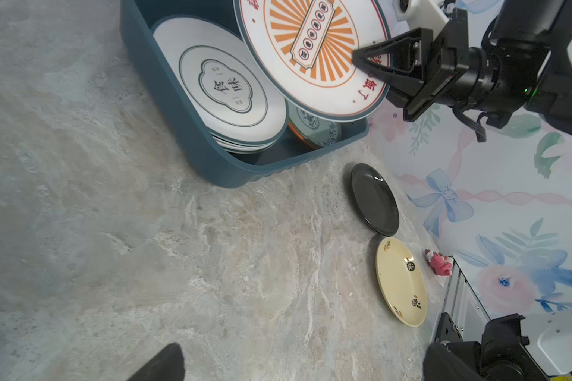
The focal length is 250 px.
1. Horizontal alignment with the pale yellow plate seen at (x=398, y=267) requires moving which way, left or right?
A. right
B. left
A.
2. How far off are the gripper fingertips from the black plate seen at (x=376, y=204)?
A. 235 cm
B. 44 cm
C. 135 cm
D. 77 cm
B.
3. Should the hand be moved left or right to match up with the plastic bin seen at (x=152, y=2)?
A. left
B. right
A.
4. How much reach is still needed along the approach axis to get level with the plastic bin seen at (x=152, y=2)?
A. 56 cm
B. 29 cm
C. 8 cm
D. 15 cm
B.
5. In this picture, how far from the camera is the pale yellow plate seen at (x=398, y=267)?
A. 49 cm
B. 31 cm
C. 12 cm
D. 19 cm
A.
